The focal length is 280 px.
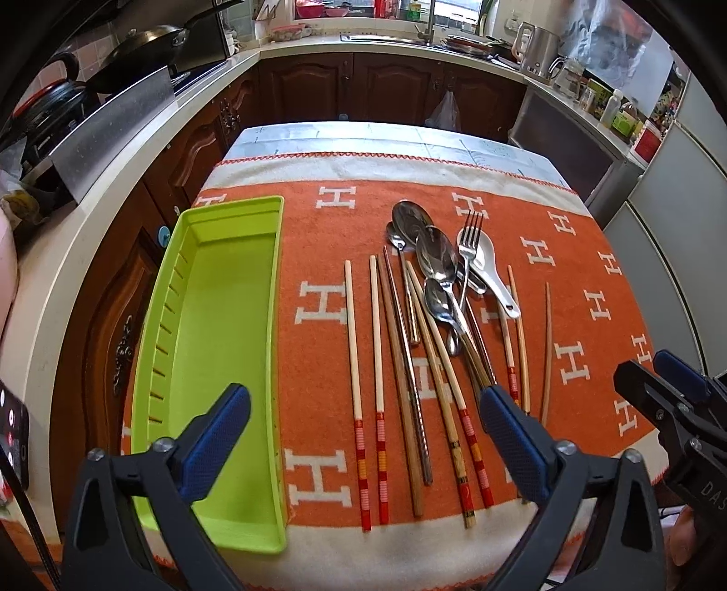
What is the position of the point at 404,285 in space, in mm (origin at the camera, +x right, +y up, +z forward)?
(40, 22, 264)

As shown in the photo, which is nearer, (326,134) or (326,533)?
(326,533)

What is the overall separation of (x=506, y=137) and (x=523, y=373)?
1.314 metres

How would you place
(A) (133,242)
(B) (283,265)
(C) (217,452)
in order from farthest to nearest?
(A) (133,242) → (B) (283,265) → (C) (217,452)

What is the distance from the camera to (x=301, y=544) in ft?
0.497

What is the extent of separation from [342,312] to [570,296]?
279 mm

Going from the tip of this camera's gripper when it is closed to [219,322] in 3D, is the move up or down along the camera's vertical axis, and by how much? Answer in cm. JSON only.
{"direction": "up", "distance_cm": 2.2}

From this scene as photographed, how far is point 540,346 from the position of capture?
24.3 cm

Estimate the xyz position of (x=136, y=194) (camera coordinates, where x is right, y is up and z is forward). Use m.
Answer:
(-0.330, 0.167, 0.283)

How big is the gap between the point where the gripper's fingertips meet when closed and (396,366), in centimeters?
9.8

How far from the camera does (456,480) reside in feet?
0.597

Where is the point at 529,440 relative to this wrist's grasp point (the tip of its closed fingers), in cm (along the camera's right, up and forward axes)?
(5.5, -0.8, -5.9)

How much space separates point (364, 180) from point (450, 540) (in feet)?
1.340

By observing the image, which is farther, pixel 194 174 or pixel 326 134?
pixel 194 174

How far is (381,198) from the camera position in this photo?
0.329 metres

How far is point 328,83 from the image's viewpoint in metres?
0.812

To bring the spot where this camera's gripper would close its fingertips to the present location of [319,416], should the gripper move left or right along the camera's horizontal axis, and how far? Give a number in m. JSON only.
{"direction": "left", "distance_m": 0.033}

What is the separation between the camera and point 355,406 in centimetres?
20.7

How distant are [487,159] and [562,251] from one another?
0.739 feet

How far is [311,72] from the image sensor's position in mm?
763

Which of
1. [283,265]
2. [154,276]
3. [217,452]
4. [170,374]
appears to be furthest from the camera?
[154,276]

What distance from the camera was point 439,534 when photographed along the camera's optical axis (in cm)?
15.9

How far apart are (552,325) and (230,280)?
13.58 inches

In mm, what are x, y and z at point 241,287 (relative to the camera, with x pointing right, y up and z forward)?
(-118, 21, 255)

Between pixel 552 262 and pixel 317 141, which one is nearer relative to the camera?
pixel 552 262

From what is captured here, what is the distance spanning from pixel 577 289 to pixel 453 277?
0.629 feet

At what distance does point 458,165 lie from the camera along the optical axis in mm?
386
